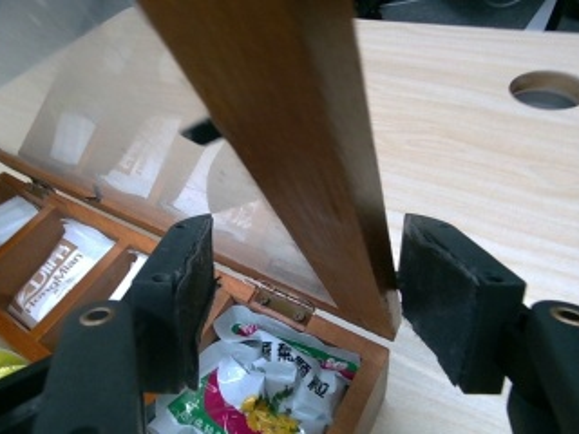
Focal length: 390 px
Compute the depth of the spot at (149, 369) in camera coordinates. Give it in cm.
7.0 centimetres

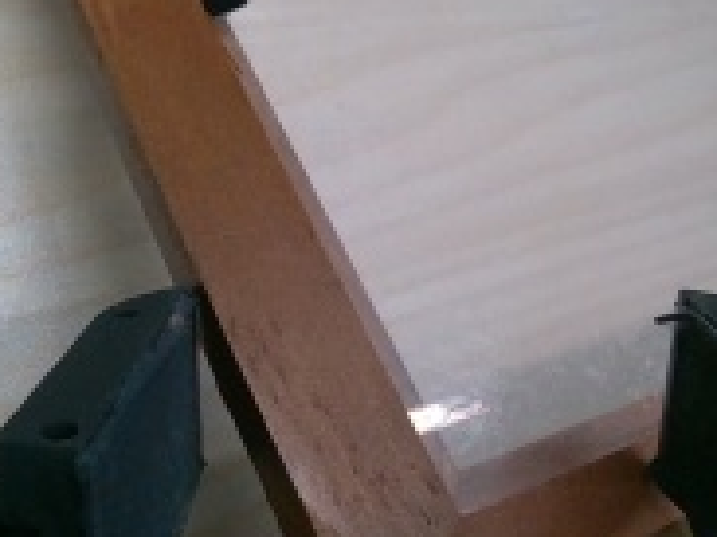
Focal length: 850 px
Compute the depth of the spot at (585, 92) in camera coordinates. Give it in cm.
20.5 centimetres

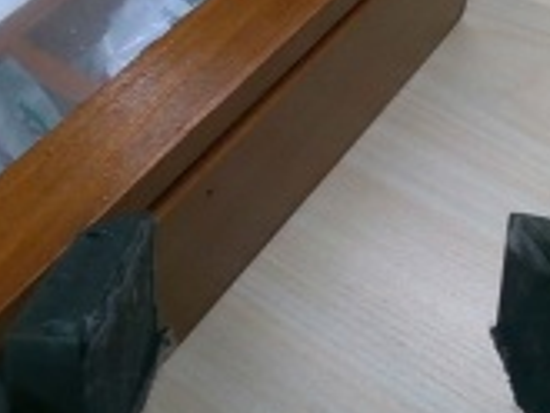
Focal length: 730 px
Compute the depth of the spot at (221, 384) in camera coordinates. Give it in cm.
17.4 centimetres

